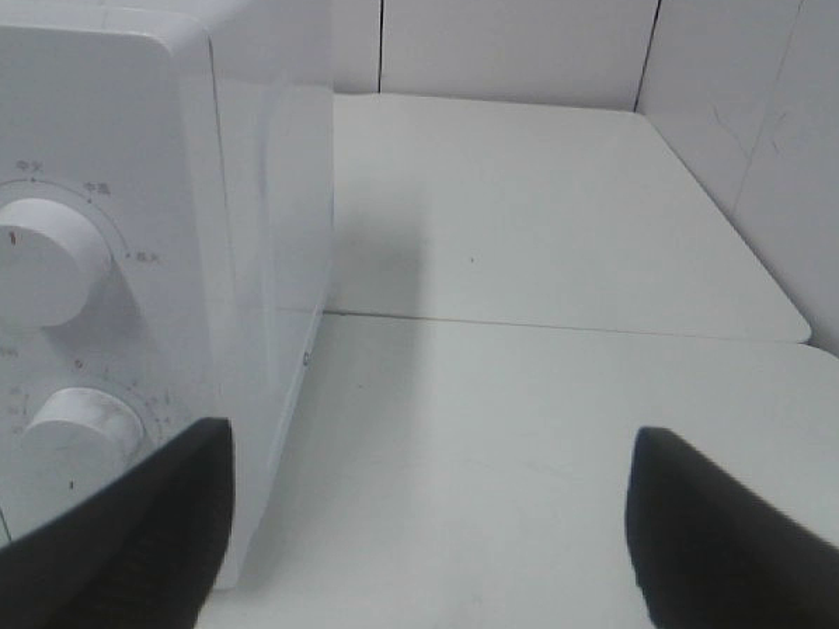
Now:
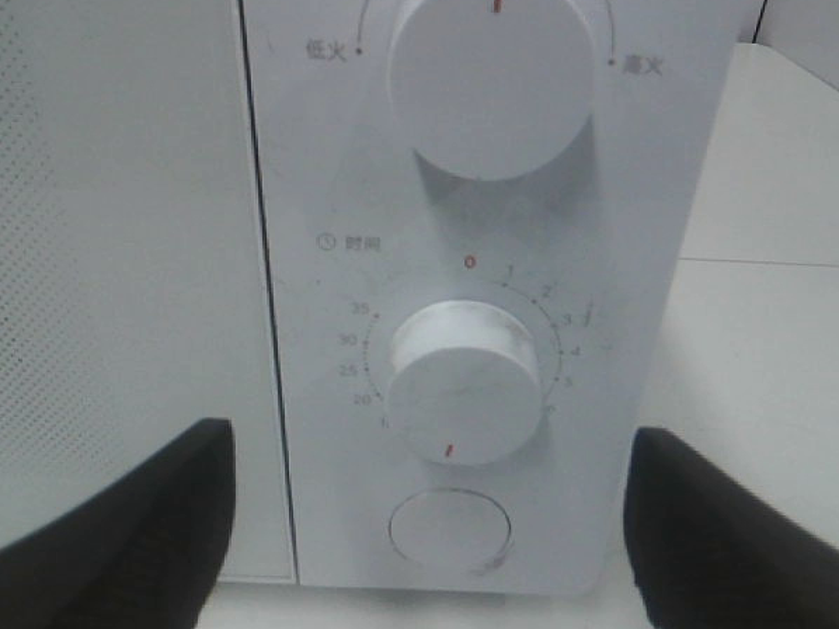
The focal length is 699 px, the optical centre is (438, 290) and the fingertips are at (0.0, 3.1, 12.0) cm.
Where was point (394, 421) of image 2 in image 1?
[29, 466]
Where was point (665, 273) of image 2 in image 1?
[208, 369]
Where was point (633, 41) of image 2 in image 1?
[138, 245]
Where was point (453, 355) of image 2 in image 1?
[53, 426]
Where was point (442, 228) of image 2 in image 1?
[53, 343]
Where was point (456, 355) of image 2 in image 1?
[54, 425]
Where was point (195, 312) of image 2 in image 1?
out of view
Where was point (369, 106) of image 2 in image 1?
out of view
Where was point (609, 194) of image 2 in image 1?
[154, 325]
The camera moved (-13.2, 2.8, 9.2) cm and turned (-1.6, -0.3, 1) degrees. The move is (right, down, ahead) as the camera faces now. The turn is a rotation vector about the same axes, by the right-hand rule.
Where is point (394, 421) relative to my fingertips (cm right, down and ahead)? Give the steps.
Match in image 1: (29, 466)
Lens distortion: small
Without the rotation = (29, 466) rotated by (1.6, 0.3, -1) degrees = (40, 452)
Disparity in x = 40 - 394 = -354 px
Pixels from centre = 40 - 438 = -398 px
Depth = (focal length · move right - pixels from centre · move ahead) / disparity = (699 · (-13.2) - (-398) · 9.2) / (-354) = (-9226.8 - (-3661.6)) / (-354) = -5565.2 / (-354) = 15.7 cm
Right of the camera = (x - centre x) · depth / focal length = (394 - 438) · 15.7 / 699 = -1.0 cm
Down from the camera = (y - centre y) · depth / focal length = (421 - 290) · 15.7 / 699 = 2.9 cm
From the fingertips = (right, down, depth) - fingertips = (-1.0, 2.9, 15.7) - (0.0, 3.1, 12.0) = (-1.0, -0.2, 3.7) cm
Is that point where the fingertips would close? no
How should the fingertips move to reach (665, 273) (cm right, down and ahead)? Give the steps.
Match in image 1: (208, 369)
Lens distortion: small
Without the rotation = (208, 369) rotated by (1.6, 0.3, -1) degrees = (214, 353)
Disparity in x = 214 - 665 = -451 px
Pixels from centre = 214 - 438 = -224 px
Depth = (focal length · move right - pixels from centre · move ahead) / disparity = (699 · (-13.2) - (-224) · 9.2) / (-451) = (-9226.8 - (-2060.8)) / (-451) = -7166 / (-451) = 15.9 cm
Right of the camera = (x - centre x) · depth / focal length = (665 - 438) · 15.9 / 699 = 5.2 cm
Down from the camera = (y - centre y) · depth / focal length = (273 - 290) · 15.9 / 699 = -0.4 cm
From the fingertips = (right, down, depth) - fingertips = (5.2, -0.4, 15.9) - (0.0, 3.1, 12.0) = (5.2, -3.5, 3.9) cm
Is that point where the fingertips would close? no
